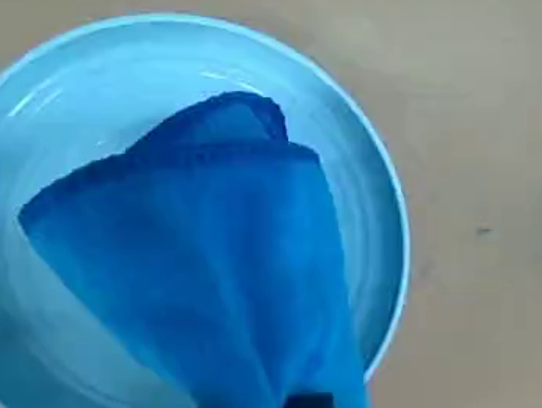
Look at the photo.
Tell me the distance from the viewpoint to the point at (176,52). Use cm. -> 25.4 centimetres
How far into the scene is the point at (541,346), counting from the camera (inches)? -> 11.6 inches
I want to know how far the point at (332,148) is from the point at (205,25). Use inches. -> 2.9 inches
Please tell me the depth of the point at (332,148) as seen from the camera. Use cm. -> 26.5 centimetres
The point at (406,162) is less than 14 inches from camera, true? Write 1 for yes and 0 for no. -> 1
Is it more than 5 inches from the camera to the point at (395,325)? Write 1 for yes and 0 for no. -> 1
